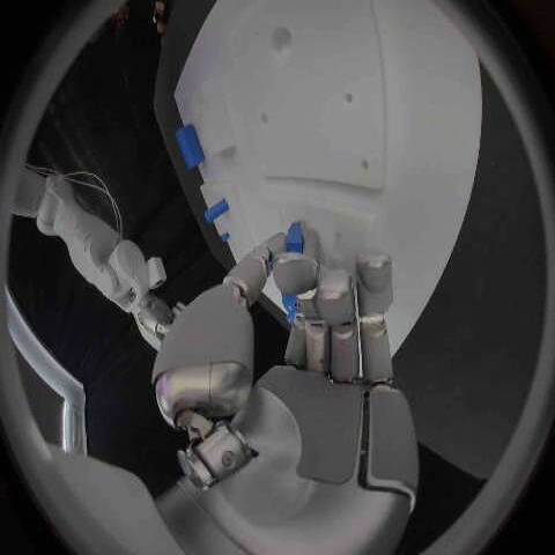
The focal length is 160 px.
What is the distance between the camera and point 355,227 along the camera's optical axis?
0.10 metres

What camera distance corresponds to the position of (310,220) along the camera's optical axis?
127 millimetres

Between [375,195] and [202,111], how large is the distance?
220 millimetres

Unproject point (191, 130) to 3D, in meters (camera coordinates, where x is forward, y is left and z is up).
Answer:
(0.179, 0.139, 0.183)

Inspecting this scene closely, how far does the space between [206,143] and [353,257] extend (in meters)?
0.23

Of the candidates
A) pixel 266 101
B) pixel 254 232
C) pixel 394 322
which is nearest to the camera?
pixel 266 101

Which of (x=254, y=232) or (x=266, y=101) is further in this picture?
(x=254, y=232)

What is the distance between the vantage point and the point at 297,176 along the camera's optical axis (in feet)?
0.37

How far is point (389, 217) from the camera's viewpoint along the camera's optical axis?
8.7 cm

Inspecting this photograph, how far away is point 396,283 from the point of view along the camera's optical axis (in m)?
0.11

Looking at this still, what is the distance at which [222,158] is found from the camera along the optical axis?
7.04 inches

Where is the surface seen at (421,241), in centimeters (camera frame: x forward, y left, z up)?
(7.7, -9.0, 1.9)

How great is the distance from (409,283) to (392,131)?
3.38 inches

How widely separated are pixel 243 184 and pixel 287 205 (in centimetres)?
7.4

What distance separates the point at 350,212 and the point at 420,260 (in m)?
0.06

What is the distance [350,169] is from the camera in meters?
0.08

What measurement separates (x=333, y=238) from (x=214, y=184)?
202 millimetres

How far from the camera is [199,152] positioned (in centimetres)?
20.1

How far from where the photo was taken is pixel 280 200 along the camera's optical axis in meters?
0.14

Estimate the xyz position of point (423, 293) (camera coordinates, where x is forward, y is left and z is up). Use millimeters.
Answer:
(90, -107, -9)

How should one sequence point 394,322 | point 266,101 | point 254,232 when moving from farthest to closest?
point 254,232 → point 394,322 → point 266,101

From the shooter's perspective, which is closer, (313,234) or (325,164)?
(325,164)
